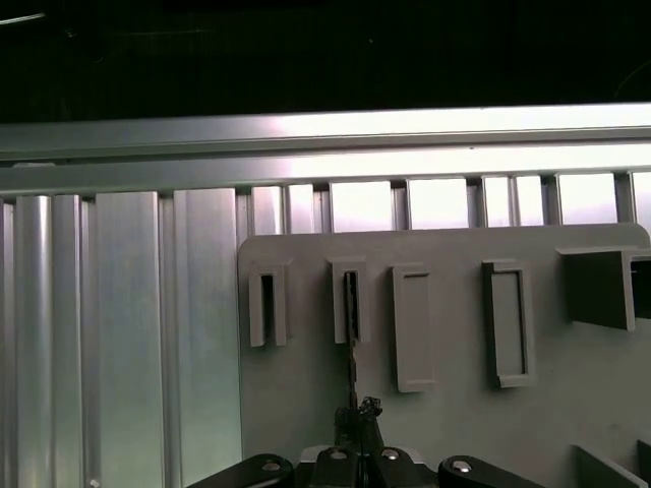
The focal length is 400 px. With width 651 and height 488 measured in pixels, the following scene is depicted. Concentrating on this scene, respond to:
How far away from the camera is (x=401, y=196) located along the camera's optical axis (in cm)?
20.8

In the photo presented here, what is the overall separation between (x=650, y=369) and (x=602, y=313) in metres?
0.059

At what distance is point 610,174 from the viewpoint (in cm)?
21.0

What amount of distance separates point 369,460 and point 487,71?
1002 millimetres

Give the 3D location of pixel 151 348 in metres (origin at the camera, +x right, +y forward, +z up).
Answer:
(-0.086, 0.199, -0.049)

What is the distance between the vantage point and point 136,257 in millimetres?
200

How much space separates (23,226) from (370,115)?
183mm

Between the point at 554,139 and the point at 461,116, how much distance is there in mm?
52

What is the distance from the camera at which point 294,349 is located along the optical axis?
0.196m

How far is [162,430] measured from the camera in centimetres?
19.8

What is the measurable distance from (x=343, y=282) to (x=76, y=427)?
5.96 inches

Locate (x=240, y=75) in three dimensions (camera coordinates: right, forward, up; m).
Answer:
(-0.191, 0.916, 0.397)

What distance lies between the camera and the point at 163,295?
7.87 inches

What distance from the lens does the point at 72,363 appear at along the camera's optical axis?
197 millimetres

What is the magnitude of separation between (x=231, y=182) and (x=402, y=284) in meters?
0.098

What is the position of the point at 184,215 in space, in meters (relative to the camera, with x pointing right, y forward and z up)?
(-0.070, 0.202, 0.017)

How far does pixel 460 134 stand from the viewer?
0.207m

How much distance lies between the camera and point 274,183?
0.672 feet
